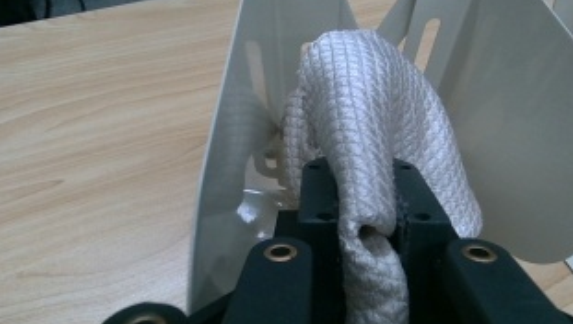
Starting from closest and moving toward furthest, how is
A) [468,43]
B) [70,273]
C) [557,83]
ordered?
[557,83]
[468,43]
[70,273]

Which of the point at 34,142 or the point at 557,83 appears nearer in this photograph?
the point at 557,83

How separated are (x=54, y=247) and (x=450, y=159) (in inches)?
9.02

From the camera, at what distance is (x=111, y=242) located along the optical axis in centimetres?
24.5

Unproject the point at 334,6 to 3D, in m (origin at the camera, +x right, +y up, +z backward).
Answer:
(0.018, 0.057, -0.146)

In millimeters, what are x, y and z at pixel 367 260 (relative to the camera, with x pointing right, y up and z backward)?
(16, -19, -75)

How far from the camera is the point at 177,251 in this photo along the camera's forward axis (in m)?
0.24

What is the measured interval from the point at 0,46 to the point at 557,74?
1.291 feet

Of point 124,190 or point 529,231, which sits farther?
point 124,190

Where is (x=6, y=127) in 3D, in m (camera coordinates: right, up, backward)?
(-0.196, 0.024, -0.296)

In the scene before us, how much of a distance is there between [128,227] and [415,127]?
194 millimetres

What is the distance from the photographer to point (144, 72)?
32.3 centimetres

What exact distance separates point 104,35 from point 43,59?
5.0cm

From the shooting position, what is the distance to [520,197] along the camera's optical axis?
135 mm

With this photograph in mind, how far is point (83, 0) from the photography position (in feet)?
4.62

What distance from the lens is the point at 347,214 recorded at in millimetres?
79

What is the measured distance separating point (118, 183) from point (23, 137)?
8.3 centimetres

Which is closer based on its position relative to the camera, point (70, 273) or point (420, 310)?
point (420, 310)

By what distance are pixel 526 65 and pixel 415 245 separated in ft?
0.32

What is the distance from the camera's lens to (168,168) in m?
0.27

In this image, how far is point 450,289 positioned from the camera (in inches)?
2.61

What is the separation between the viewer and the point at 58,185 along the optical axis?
0.27 m

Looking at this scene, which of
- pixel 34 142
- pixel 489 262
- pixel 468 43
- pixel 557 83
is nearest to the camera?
pixel 489 262
